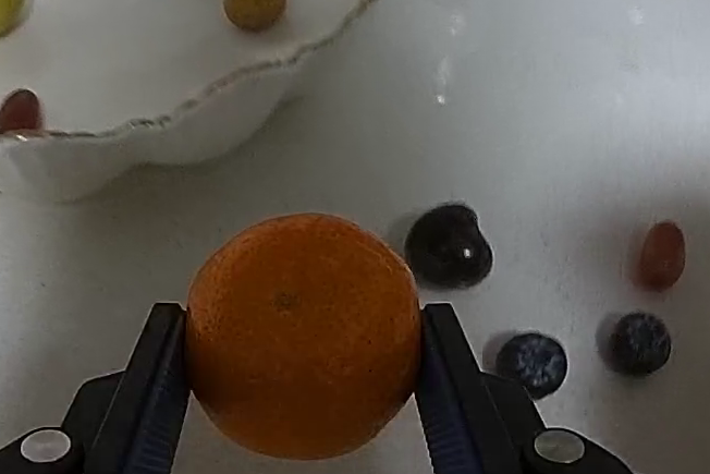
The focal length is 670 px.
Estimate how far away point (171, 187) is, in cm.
25.1
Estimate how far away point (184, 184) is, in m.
0.252
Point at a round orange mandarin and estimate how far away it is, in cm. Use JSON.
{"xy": [304, 333], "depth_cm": 10.3}
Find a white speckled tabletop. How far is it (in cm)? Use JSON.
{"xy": [636, 86], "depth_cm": 29.5}
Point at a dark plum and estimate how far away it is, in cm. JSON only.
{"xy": [448, 246], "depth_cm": 20.9}
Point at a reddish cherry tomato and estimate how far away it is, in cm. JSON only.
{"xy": [660, 255], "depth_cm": 21.3}
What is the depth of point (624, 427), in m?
0.182
